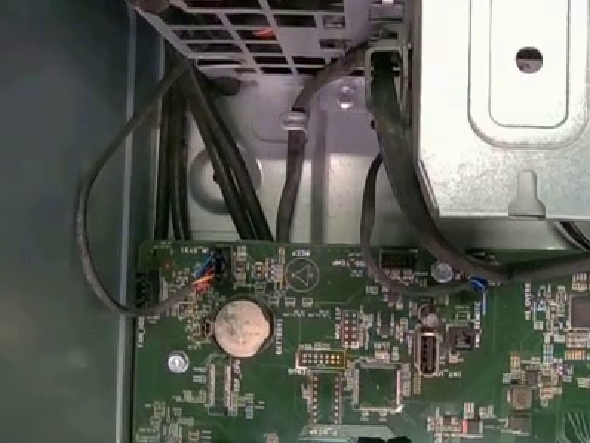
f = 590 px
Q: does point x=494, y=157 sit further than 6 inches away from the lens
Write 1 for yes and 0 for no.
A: 0
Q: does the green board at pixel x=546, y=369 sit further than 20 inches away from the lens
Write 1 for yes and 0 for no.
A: 0
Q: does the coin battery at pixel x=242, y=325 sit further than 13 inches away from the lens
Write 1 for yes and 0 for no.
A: 0
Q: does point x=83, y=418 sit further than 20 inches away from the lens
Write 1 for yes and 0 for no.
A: 0
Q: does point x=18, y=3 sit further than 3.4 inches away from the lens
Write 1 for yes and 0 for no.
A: 1
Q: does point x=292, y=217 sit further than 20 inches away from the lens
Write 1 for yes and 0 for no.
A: 0
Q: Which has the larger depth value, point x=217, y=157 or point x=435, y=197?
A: point x=217, y=157
